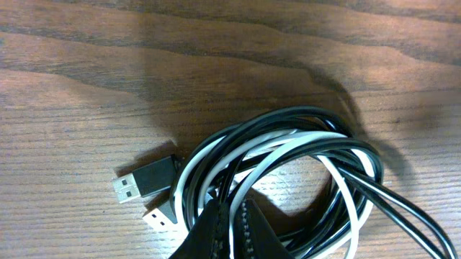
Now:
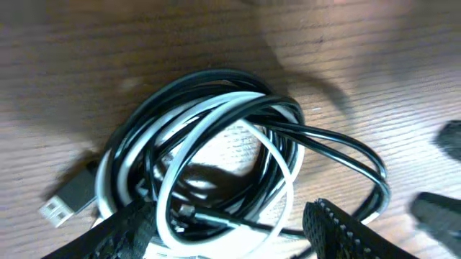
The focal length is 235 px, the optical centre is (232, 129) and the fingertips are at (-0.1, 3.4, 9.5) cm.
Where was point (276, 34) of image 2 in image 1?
[356, 114]
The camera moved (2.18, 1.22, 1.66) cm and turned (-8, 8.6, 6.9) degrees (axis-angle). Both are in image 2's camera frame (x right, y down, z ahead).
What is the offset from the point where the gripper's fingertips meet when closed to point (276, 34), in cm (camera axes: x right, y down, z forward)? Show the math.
In image 1: (356, 114)
Lens distortion: small
Without the rotation = (356, 114) rotated by (8, -8.6, -6.9) degrees = (312, 70)
Parallax in x = 312 − 276 = 36 px
Pixels from centre = 312 − 232 = 80 px
Depth = (focal length × move right − pixels from centre × move ahead) ÷ parallax = (235 × 2.18 − 80 × 1.66) ÷ 36 = (512.3 − 132.8) ÷ 36 = 379.5 ÷ 36 = 10.5 cm
Right of the camera = (x − centre x) × depth ÷ focal length = (276 − 232) × 10.5 ÷ 235 = 2.0 cm
Down from the camera = (y − centre y) × depth ÷ focal length = (34 − 129) × 10.5 ÷ 235 = -4.2 cm
Offset = (right, down, depth) − fingertips = (2.0, -4.2, 10.5) − (-0.1, 3.4, 9.5) = (2.1, -7.6, 1.0) cm
If I closed now, would that point be between the fingertips? no
